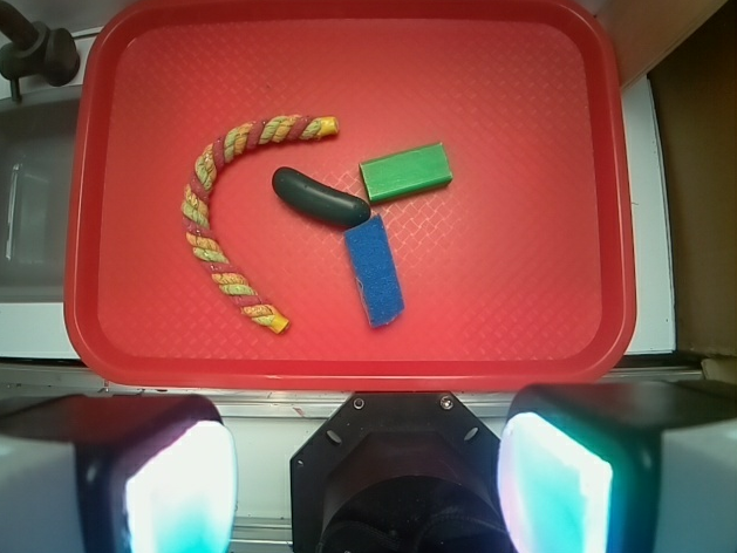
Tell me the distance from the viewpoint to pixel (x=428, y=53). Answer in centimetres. Pixel (x=428, y=53) sits about 29.3 cm away.
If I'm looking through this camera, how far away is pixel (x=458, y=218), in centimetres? Looks like 28.4 cm.
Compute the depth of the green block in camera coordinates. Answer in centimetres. It's 27.1 cm away.
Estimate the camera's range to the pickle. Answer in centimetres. Roughly 26.0 cm from the viewpoint.
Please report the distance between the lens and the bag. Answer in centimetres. The camera can't see the bag from here.
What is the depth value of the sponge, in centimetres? 26.0 cm or so.
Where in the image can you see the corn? I don't see the corn anywhere in the frame.
